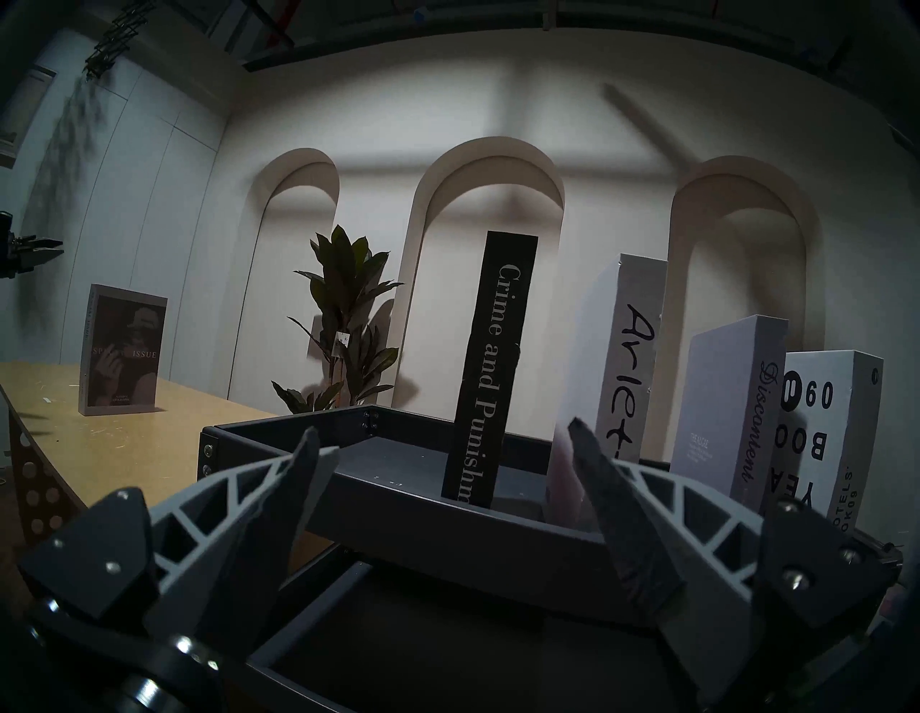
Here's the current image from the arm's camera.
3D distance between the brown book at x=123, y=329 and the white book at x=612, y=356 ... 91 cm
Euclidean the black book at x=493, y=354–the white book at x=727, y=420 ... 22 cm
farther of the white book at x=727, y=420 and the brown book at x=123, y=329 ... The brown book
